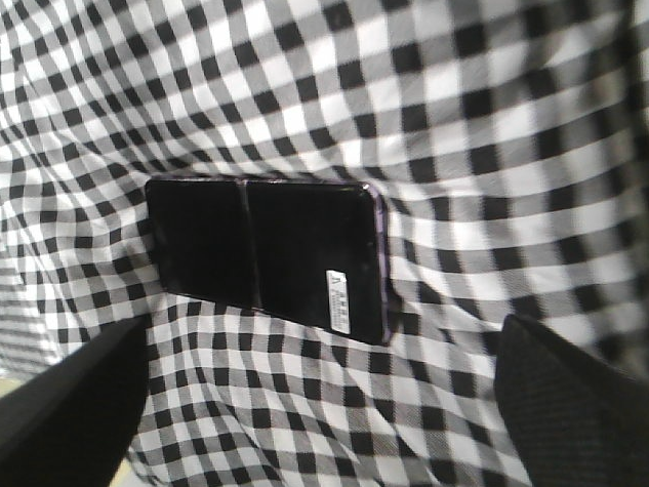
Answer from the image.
depth to the spot at pixel [481, 162] ... 172 millimeters
far object the spot at pixel [477, 297] vs the spot at pixel [68, 352] ... the spot at pixel [68, 352]
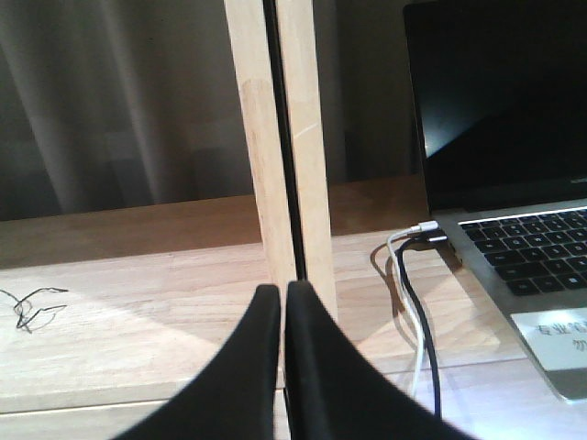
depth to the spot at pixel [204, 178] ... 679 millimeters
far object the spot at pixel [471, 356] vs the spot at pixel [166, 230] ... the spot at pixel [166, 230]
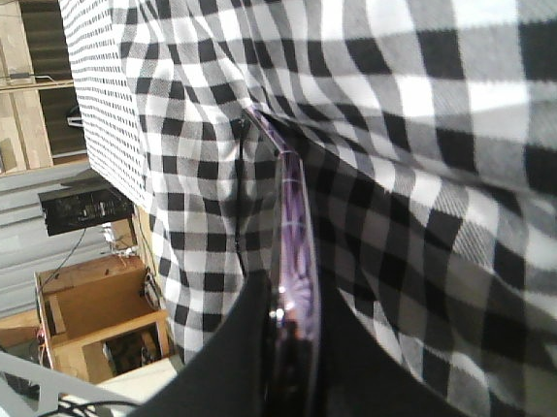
depth to the spot at pixel [178, 191] ... 247 millimeters
far object the spot at pixel [340, 34] vs the spot at pixel [295, 397] ... the spot at pixel [340, 34]
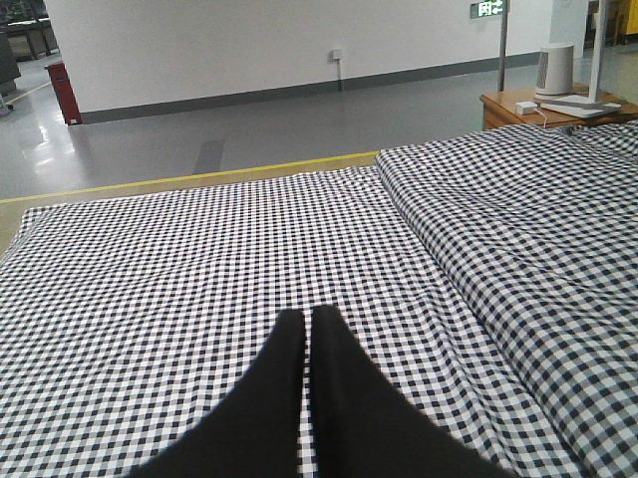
depth to the spot at pixel [125, 379] ... 764 millimeters
far object the spot at pixel [629, 123] vs the spot at pixel [344, 147] ... the spot at pixel [344, 147]
